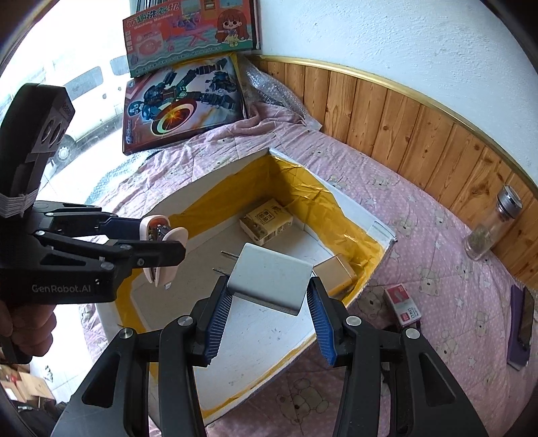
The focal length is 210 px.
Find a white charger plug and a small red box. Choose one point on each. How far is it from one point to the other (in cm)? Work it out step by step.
White charger plug: at (272, 277), depth ≈ 10.9 cm
Small red box: at (401, 304), depth ≈ 24.0 cm
Gap in the image plane ≈ 20.8 cm
Depth gap = 24.0 − 10.9 = 13.1 cm
Total distance = √(gap in the image plane² + depth gap²) = √(20.8² + 13.1²) = 24.6 cm
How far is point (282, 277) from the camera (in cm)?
10.8
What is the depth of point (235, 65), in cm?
55.1
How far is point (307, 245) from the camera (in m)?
0.335
